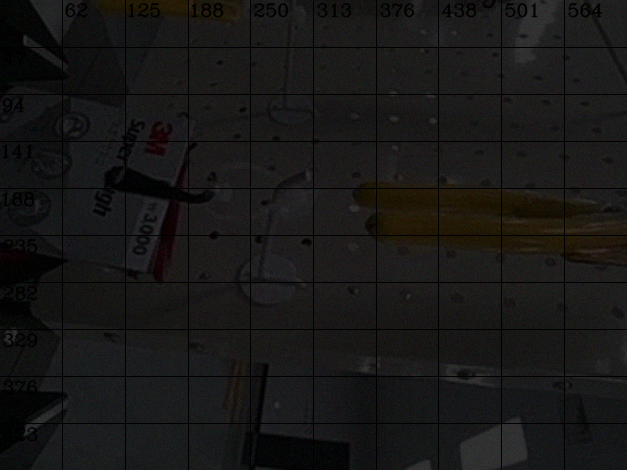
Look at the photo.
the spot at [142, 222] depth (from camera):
15.3 centimeters
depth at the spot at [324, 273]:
24.9 centimeters
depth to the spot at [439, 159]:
30.3 centimeters
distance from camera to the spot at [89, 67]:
73.2 centimeters
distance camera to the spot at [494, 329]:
23.7 centimeters
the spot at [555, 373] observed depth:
22.7 centimeters
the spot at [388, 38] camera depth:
38.1 centimeters
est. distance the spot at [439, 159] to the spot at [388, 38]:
14.6 centimeters
